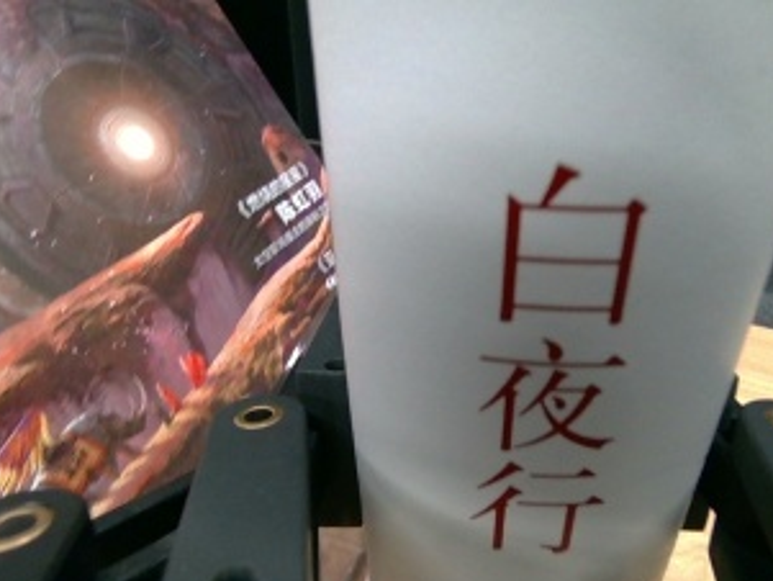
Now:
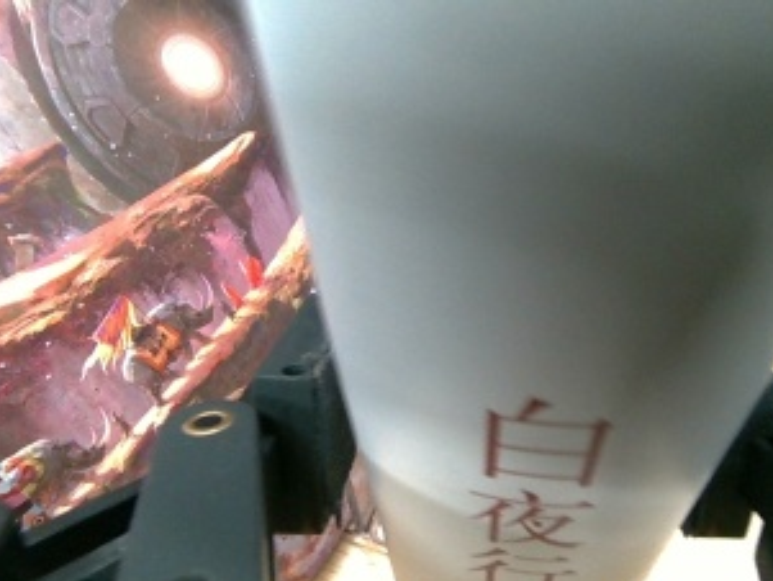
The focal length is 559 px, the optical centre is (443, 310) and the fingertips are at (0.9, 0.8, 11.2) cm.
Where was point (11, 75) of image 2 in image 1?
out of view
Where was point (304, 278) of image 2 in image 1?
[254, 373]
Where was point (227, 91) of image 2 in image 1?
[174, 168]
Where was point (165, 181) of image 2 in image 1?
[95, 271]
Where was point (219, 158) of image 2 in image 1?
[161, 243]
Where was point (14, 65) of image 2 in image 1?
out of view
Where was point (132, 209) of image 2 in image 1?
[53, 306]
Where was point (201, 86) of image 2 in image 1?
[144, 163]
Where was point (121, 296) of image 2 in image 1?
[33, 410]
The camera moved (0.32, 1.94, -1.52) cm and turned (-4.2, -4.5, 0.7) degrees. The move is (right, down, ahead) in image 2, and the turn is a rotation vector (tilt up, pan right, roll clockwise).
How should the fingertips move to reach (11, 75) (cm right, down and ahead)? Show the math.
In image 1: out of view, so can't triangulate
Estimated depth ≈ 14.9 cm
Right of the camera ≈ -11.7 cm
Down from the camera ≈ -6.3 cm
From the fingertips = (right, down, depth) - fingertips = (-11.7, -6.3, 14.9) - (0.9, 0.8, 11.2) = (-12.6, -7.1, 3.7) cm
Would closing now pinch that exact spot? no
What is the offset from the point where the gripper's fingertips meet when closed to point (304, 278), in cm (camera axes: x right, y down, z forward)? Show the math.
In image 1: (254, 373)
Lens distortion: small
With the camera's turn undone = (254, 373) rotated by (4.2, 4.5, -0.7) degrees = (303, 333)
Disparity in y = 333 - 278 = 55 px
Pixels from centre = 333 - 310 = 23 px
Depth = (focal length * move down - pixels from centre * move ahead) / disparity = (559 * 1.94 - 23 * (-1.52)) / 55 = (1084.46 - (-34.96)) / 55 = 1119.42 / 55 = 20.4 cm
Right of the camera = (x - centre x) * depth / focal length = (304 - 443) * 20.4 / 559 = -5.1 cm
Down from the camera = (y - centre y) * depth / focal length = (278 - 310) * 20.4 / 559 = -1.2 cm
From the fingertips = (right, down, depth) - fingertips = (-5.1, -1.2, 20.4) - (0.9, 0.8, 11.2) = (-6.0, -2.0, 9.2) cm
Would closing now pinch that exact spot? no
